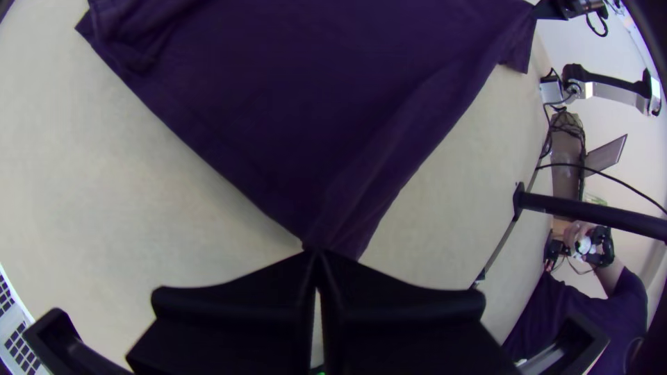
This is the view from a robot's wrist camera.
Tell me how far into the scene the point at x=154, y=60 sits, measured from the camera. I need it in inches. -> 4.6 in.
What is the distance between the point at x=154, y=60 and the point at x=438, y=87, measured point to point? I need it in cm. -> 23.8 cm.
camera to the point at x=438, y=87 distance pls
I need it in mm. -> 193 mm.
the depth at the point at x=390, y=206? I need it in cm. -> 19.3 cm.
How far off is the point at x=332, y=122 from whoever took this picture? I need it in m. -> 0.165 m.
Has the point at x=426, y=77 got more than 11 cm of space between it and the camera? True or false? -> True.
